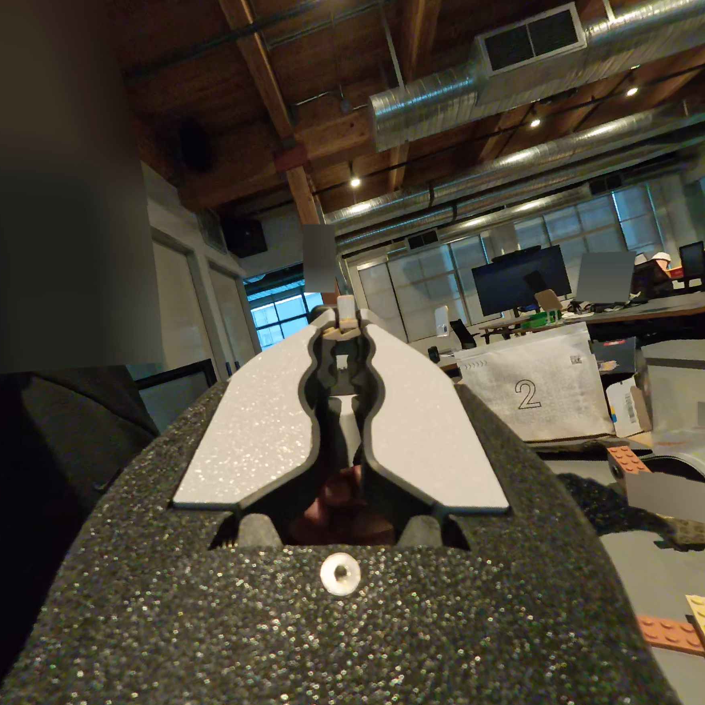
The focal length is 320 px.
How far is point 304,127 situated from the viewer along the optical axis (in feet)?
10.349

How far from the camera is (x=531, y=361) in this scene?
0.455m

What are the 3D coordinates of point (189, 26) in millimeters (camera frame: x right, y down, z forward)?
(-1110, -2207, 2138)

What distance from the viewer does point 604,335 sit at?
2828mm

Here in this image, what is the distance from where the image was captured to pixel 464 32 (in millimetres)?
2918

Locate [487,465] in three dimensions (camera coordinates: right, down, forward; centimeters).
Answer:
(2.9, 2.5, 7.3)

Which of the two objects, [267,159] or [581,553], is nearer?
[581,553]

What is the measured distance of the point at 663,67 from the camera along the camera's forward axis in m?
3.988

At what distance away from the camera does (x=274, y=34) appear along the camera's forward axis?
239.2 cm

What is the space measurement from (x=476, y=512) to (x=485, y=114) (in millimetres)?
3537

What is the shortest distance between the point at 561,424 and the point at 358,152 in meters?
3.532

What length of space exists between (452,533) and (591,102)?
562.2 cm

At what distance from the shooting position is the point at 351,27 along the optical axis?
2.542 m

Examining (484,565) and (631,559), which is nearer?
(484,565)

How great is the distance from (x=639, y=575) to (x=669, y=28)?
3.950 meters

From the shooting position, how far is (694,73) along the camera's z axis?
13.424ft

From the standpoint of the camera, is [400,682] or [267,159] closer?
[400,682]

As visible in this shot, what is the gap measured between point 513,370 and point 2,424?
0.519 metres

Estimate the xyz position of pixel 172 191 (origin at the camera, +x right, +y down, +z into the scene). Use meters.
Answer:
(-1.828, -1.618, 3.172)

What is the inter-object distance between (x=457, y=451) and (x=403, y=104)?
3.071 meters

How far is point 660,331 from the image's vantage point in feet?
7.750

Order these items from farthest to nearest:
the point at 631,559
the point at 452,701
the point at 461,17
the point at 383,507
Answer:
the point at 461,17
the point at 631,559
the point at 383,507
the point at 452,701

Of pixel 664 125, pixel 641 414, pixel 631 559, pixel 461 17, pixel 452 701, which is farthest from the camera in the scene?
pixel 664 125
